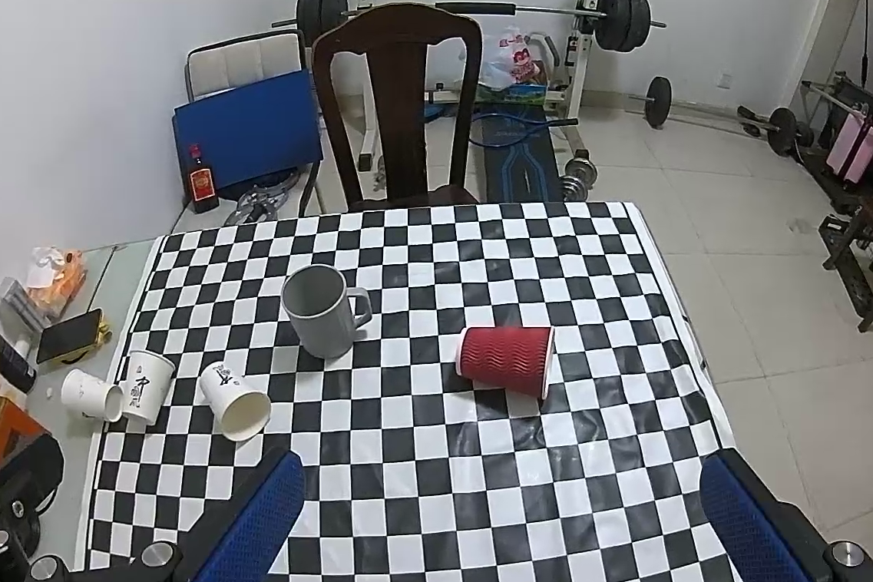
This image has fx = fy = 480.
Which horizontal direction does the red ribbed paper cup seen at (506, 362) take toward the white paper cup seen at (235, 401) in this image, right or left? left
Does the red ribbed paper cup seen at (506, 362) measure narrower than 3.9 cm? Reply YES or NO. NO
